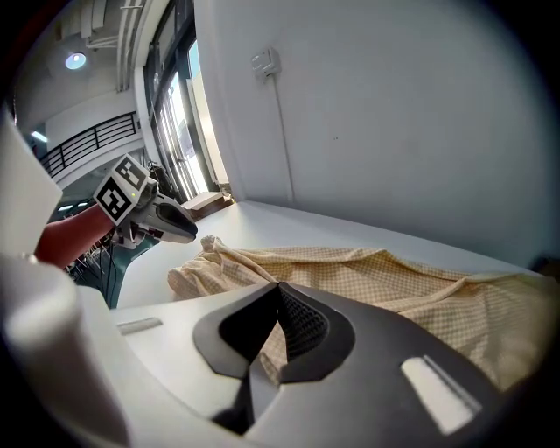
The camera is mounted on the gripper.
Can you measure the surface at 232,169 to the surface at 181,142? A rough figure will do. 174 cm
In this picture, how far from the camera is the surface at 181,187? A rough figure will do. 244 cm
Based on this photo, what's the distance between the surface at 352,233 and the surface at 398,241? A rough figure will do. 10 cm
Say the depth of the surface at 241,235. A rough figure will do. 37 cm
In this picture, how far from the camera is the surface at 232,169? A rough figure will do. 61 cm
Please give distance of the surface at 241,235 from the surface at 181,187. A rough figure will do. 298 cm
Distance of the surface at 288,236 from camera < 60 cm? Yep
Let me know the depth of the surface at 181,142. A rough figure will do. 151 cm
